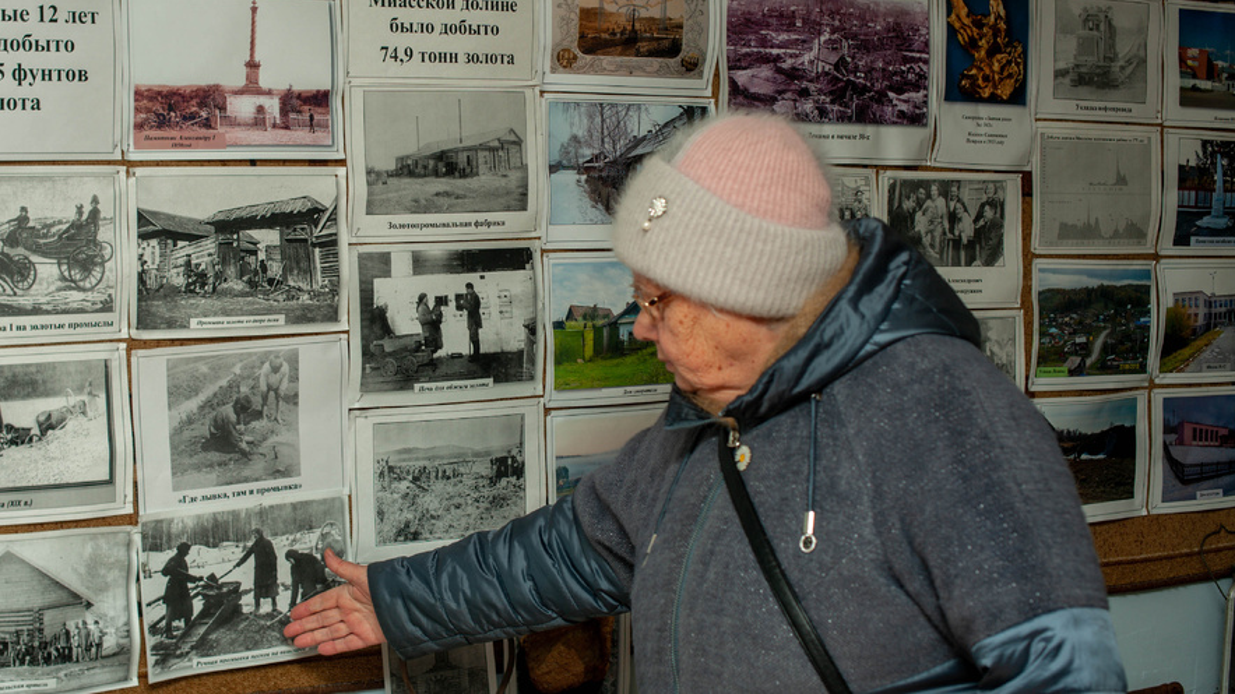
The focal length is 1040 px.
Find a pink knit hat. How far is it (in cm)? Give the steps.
Position in the image: (732, 217)
Opposite edges: (618, 204), (844, 235)
Span in the image = sqrt((844 - 618)**2 + (235 - 204)**2) = 228 px
True span ~ 21.8 cm
Distance from the camera = focal length * true span / span in the image = 1040 * 21.8 / 228 = 99.4 cm
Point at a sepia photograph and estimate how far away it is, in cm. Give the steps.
Position in the image: (232, 74)
Opposite edges: (129, 66), (337, 84)
Span in the image = sqrt((337 - 129)**2 + (84 - 66)**2) = 209 px
True span ~ 27.6 cm
Distance from the camera = focal length * true span / span in the image = 1040 * 27.6 / 209 = 137.3 cm
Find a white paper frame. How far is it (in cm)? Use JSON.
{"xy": [7, 497], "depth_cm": 135.2}
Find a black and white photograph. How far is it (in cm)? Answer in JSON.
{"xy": [10, 434], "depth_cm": 134.3}
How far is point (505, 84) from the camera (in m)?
1.48
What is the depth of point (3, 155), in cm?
131.0
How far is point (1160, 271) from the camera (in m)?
1.80
